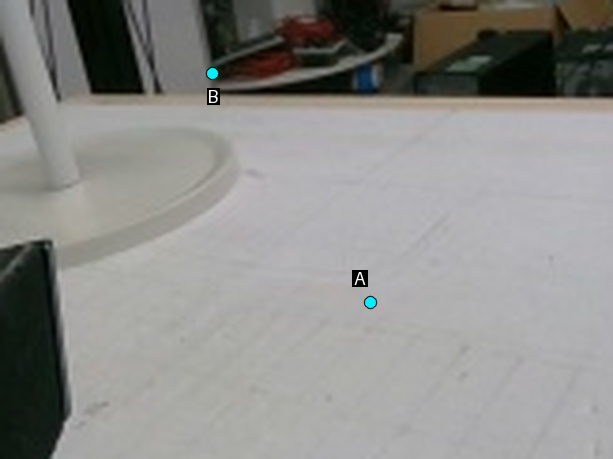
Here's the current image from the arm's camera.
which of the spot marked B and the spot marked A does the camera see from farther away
the spot marked B
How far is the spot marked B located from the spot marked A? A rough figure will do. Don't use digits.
two thousand four hundred fifty-three millimetres
